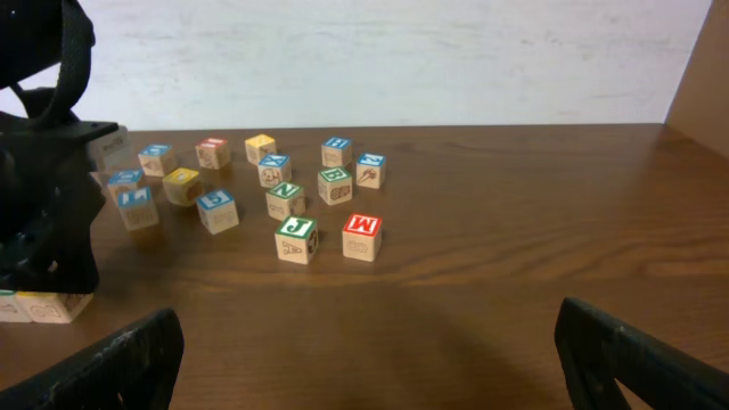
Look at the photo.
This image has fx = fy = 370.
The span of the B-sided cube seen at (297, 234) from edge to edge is 0.04 metres.
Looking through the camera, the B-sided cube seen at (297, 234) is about 0.33 metres away.
